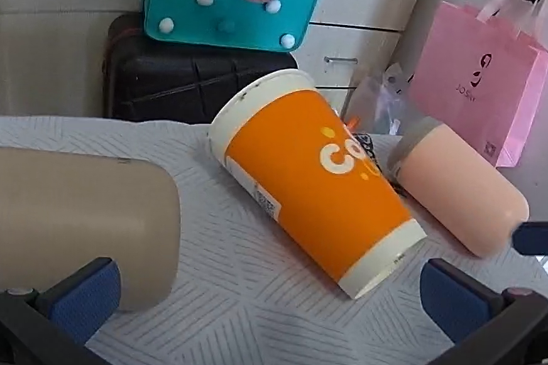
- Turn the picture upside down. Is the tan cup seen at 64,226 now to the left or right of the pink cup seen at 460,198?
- right
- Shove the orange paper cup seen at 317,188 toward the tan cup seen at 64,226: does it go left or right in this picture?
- left
